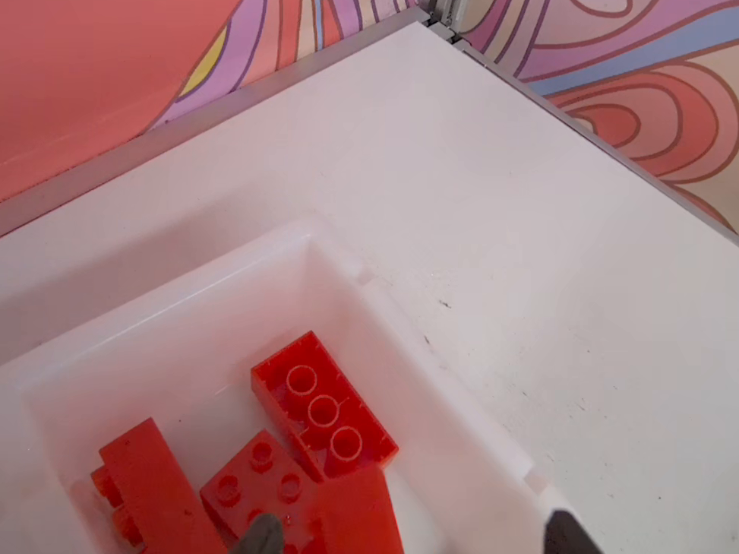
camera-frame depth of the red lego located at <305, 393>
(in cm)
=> 21.8
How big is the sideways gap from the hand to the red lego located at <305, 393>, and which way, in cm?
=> left: 4.4
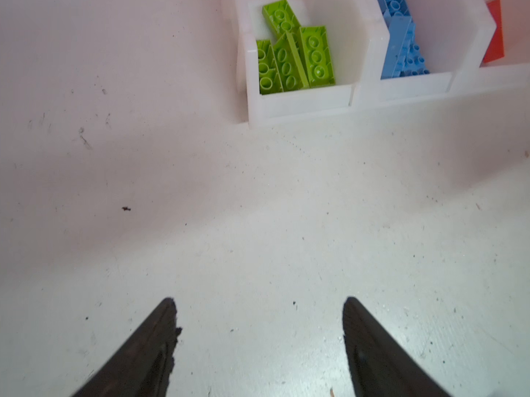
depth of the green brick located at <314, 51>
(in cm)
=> 27.2
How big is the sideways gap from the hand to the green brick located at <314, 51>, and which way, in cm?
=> right: 6.4
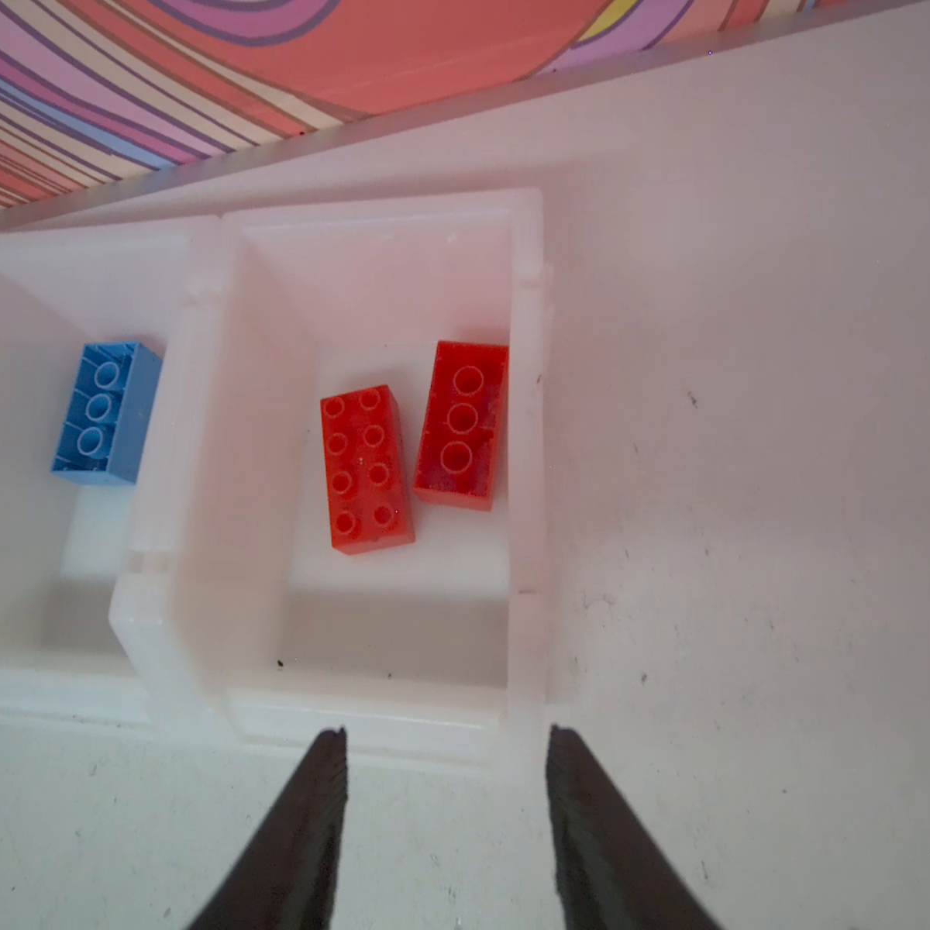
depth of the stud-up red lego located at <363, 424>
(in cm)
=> 22.4
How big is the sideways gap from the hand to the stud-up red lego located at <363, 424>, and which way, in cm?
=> left: 3.1
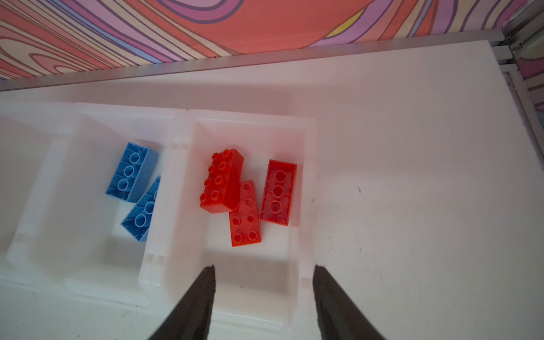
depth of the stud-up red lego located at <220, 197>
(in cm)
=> 18.8
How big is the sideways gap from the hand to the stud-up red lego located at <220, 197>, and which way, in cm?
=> left: 3.9
